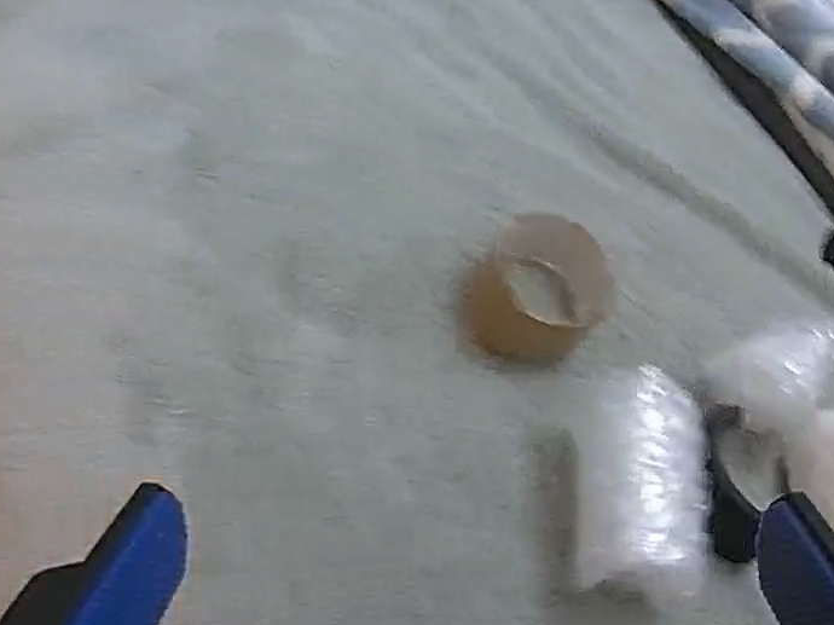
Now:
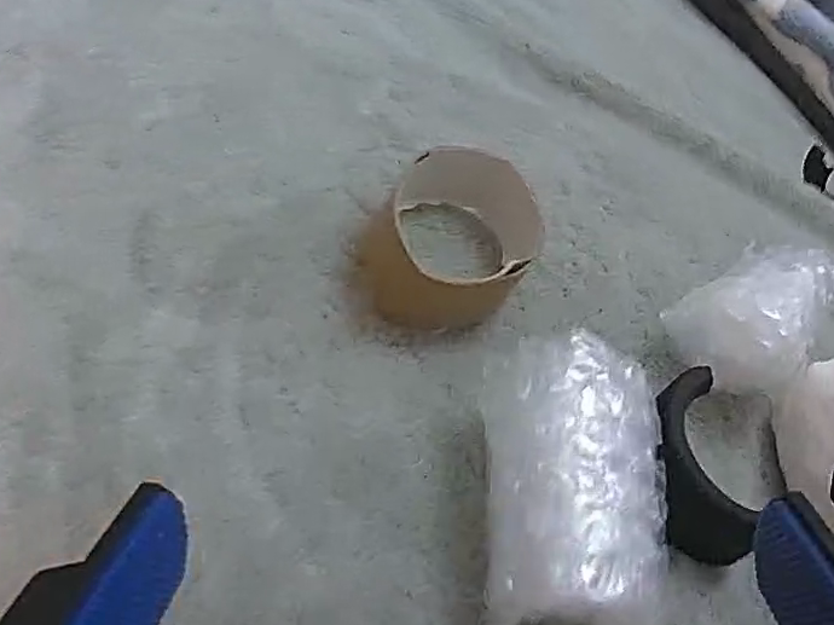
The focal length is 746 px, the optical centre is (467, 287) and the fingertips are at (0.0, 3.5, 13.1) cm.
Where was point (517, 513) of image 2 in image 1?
[599, 499]
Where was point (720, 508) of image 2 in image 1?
[746, 512]
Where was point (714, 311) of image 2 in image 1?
[745, 362]
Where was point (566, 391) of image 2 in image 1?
[637, 408]
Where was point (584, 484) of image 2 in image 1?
[651, 478]
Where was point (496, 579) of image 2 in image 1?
[581, 548]
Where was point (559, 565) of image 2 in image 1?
[632, 537]
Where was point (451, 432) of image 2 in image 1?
[541, 438]
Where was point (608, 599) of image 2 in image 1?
[669, 563]
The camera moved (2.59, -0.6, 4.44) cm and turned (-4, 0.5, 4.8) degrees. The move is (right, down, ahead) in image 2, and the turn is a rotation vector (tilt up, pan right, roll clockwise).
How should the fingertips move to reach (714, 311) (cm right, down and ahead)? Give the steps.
In image 1: (745, 362)
Lens distortion: too large to triangulate
Depth ≈ 19.6 cm
Right of the camera ≈ 6.8 cm
Down from the camera ≈ 0.6 cm
Offset = (right, down, depth) − fingertips = (6.8, 0.6, 19.6) − (0.0, 3.5, 13.1) = (6.8, -2.9, 6.5) cm
Would closing now pinch that exact spot? no
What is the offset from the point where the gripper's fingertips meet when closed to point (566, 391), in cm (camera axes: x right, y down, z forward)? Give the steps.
In image 1: (637, 408)
Lens distortion: too large to triangulate
Depth ≈ 15.3 cm
Right of the camera = (x − centre x) × depth / focal length = (566 − 467) × 15.3 / 746 = 2.0 cm
Down from the camera = (y − centre y) × depth / focal length = (391 − 287) × 15.3 / 746 = 2.1 cm
Offset = (right, down, depth) − fingertips = (2.0, 2.1, 15.3) − (0.0, 3.5, 13.1) = (2.0, -1.4, 2.2) cm
Would closing now pinch that exact spot? no
